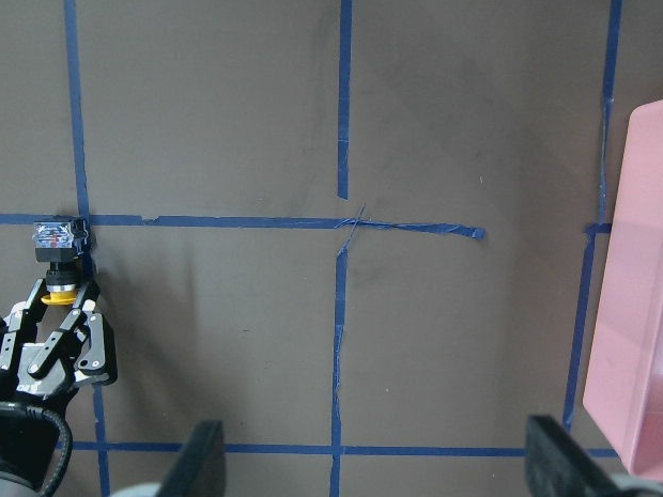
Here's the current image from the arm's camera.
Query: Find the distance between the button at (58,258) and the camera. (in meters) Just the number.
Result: 0.444
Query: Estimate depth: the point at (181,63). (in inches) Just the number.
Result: 17.4
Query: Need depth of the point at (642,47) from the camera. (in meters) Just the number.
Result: 0.435
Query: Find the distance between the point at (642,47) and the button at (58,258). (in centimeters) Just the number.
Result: 55.1
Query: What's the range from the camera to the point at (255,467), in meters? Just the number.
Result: 0.516
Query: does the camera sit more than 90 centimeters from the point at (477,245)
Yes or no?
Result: No
